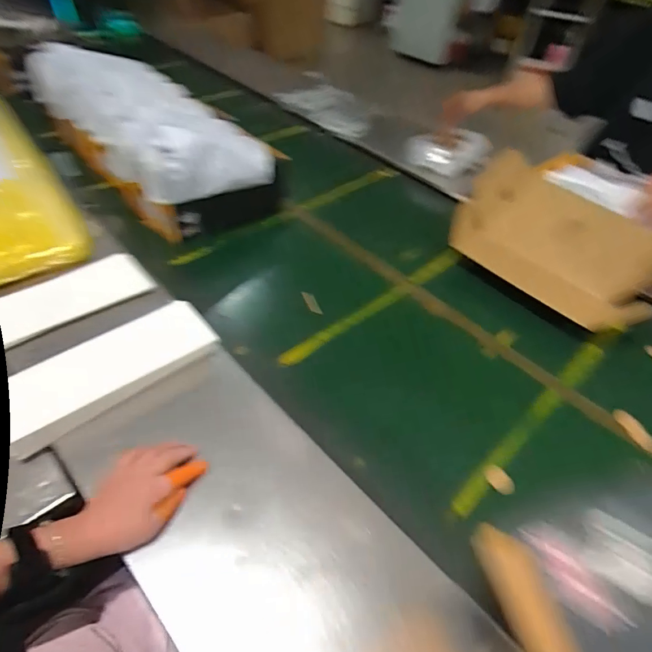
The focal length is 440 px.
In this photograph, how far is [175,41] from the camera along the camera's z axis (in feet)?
7.134

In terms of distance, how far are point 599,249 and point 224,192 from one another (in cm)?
78.5

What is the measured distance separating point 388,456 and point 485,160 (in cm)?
86.6

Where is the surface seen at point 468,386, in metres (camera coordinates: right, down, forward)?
(0.251, 0.107, 0.781)

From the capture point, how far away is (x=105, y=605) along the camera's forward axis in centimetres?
56.8

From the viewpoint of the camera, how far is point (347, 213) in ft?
3.959

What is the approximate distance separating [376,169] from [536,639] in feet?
3.819

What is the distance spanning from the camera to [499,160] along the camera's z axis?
1150mm

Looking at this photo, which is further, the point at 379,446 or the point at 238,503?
the point at 379,446

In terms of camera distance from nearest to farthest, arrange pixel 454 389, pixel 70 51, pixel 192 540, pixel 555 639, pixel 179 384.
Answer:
pixel 555 639
pixel 192 540
pixel 179 384
pixel 454 389
pixel 70 51

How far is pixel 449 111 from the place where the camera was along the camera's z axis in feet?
4.873

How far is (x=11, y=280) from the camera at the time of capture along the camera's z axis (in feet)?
2.613

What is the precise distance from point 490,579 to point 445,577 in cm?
15.5

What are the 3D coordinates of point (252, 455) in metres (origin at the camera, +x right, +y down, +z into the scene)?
(-0.105, 0.185, 0.630)

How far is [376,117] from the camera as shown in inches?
60.02

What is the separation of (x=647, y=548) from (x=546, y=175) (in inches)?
39.20

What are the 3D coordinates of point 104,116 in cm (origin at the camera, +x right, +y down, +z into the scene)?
(-49.9, -47.1, 99.7)

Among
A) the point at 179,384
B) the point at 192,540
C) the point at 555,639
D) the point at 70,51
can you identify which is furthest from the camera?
the point at 70,51

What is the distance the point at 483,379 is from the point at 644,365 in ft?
1.243

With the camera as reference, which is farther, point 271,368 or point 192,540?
point 271,368

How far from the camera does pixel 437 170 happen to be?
4.143 ft

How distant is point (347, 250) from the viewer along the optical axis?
3.473ft

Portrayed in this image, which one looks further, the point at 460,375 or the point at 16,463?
the point at 460,375
